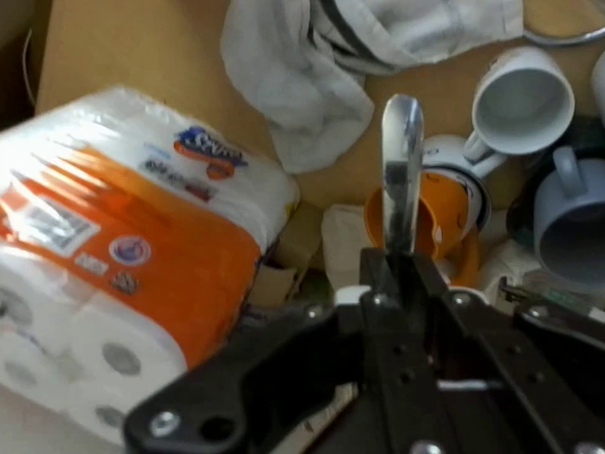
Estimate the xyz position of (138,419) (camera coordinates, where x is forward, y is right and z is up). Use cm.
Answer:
(8.4, -3.0, -3.5)

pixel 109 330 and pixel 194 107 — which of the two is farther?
pixel 194 107

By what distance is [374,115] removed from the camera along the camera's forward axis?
499 mm

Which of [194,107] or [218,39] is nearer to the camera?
[218,39]

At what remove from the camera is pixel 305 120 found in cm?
49.3

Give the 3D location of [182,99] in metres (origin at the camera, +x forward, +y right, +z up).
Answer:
(0.563, -0.146, 0.154)

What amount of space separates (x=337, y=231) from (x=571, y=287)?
0.276 metres

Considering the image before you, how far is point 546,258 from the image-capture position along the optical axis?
1.220 feet

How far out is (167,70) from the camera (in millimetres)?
549

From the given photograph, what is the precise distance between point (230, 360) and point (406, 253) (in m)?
0.086

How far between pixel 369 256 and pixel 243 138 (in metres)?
0.434

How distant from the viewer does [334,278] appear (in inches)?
23.04

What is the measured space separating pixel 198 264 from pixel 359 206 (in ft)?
0.703

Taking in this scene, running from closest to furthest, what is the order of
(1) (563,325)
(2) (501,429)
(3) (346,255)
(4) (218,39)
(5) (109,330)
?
(2) (501,429) → (1) (563,325) → (5) (109,330) → (4) (218,39) → (3) (346,255)

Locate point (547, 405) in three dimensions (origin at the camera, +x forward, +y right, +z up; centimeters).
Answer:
(7.9, 4.2, -3.1)

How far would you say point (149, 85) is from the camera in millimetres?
567

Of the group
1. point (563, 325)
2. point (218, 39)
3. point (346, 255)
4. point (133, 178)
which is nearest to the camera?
point (563, 325)

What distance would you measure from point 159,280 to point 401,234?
0.291 metres

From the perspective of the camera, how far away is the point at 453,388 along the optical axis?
0.095 meters

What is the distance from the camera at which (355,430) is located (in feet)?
0.276

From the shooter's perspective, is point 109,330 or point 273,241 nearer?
point 109,330

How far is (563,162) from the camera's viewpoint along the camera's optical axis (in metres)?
0.362

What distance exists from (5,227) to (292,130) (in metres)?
0.291
